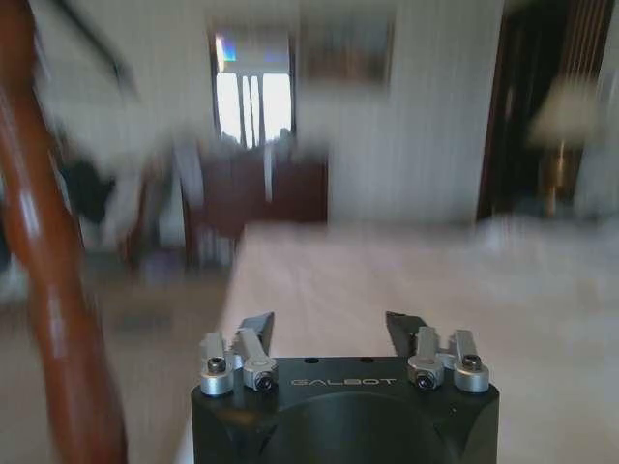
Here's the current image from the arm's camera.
Input: Does pixel (582, 362) appear deeper in the image than pixel (581, 92)? Yes or no?
Output: no
Input: camera to pixel (122, 127) distance pls
(in centimeters)
Output: 326 centimeters
Input: how far away is pixel (575, 27) from the camera in this shot
(in centimeters)
Output: 248 centimeters
Input: How much distance separates the camera from pixel (346, 196)? (in centimeters)
Output: 364 centimeters
Input: Distance from pixel (346, 196) to pixel (581, 92)? (in centimeters)
Output: 195 centimeters
Input: Pixel (351, 241) is how far from the camera? (in centimeters)
Output: 162 centimeters
Input: What's the distance to pixel (595, 111) from the camera position? (in centimeters)
Output: 219 centimeters
Input: Could you tell me how far apart pixel (122, 127) and pixel (595, 111) really are? (in centimeters)
Output: 345 centimeters
